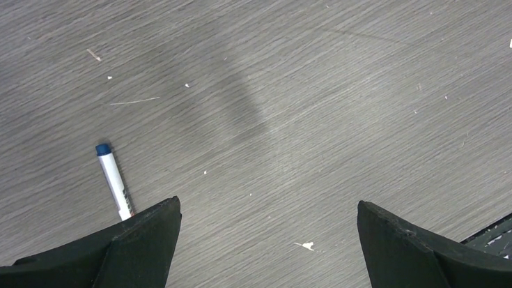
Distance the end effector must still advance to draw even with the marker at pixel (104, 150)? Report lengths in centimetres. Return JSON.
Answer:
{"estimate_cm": 7.8}
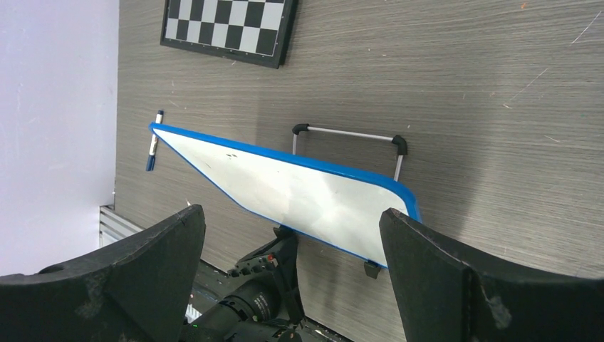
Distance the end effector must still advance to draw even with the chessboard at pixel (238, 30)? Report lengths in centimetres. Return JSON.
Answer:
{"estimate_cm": 39.5}
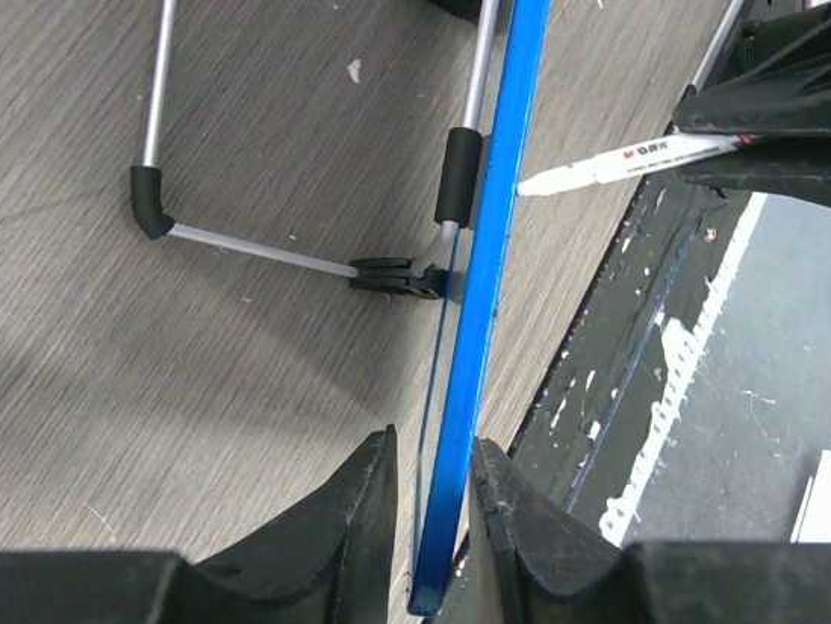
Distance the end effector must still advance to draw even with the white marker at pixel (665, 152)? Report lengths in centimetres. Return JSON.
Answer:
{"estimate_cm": 11.5}
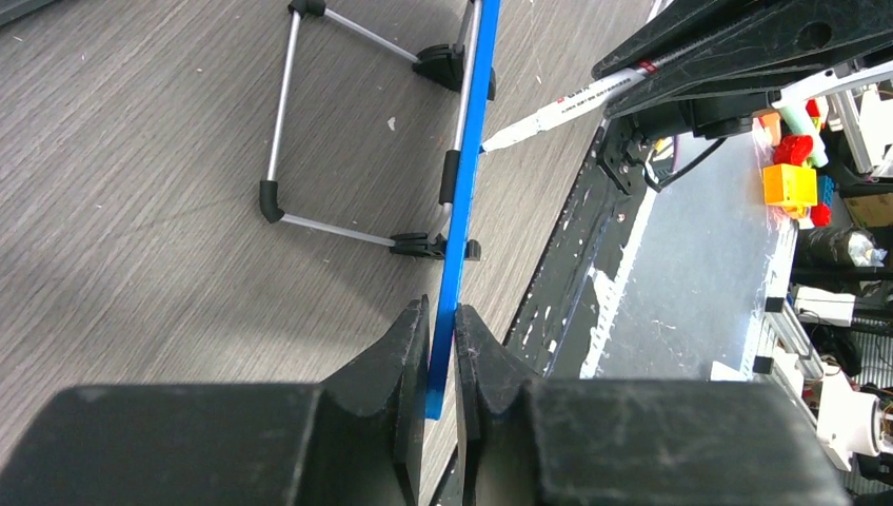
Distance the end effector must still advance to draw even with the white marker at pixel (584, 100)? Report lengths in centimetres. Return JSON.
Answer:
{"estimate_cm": 9.6}
